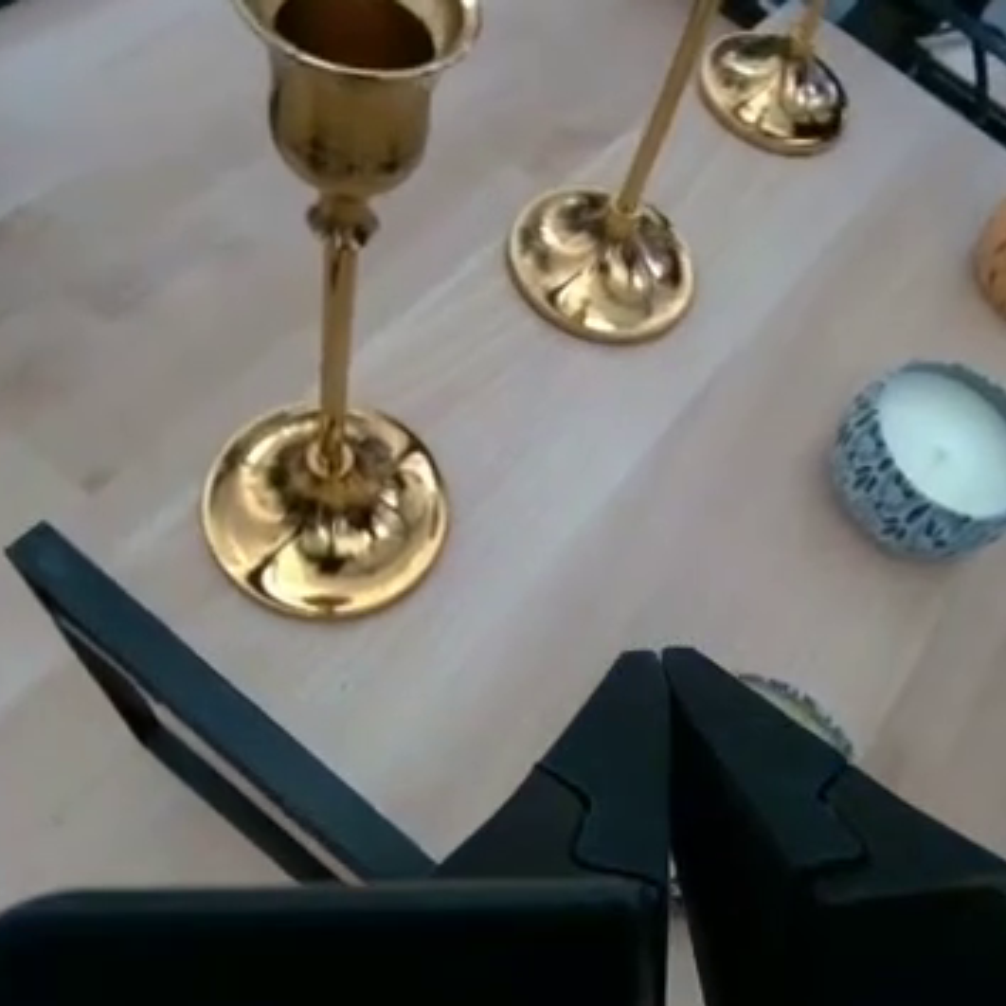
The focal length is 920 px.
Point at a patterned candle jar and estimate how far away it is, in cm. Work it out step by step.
Position in the image: (939, 444)
Edge pixels: (863, 389), (1004, 529)
Size in the image = sqrt((1004 - 863)^2 + (529 - 389)^2) = 199 px
Actual size: about 6.0 cm
Distance = focal length * actual size / size in the image = 920 * 6.0 / 199 = 27.7 cm
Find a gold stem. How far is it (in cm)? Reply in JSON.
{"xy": [629, 197], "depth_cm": 29.9}
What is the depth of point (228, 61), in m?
0.524
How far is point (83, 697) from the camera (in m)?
0.364
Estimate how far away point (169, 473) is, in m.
0.412
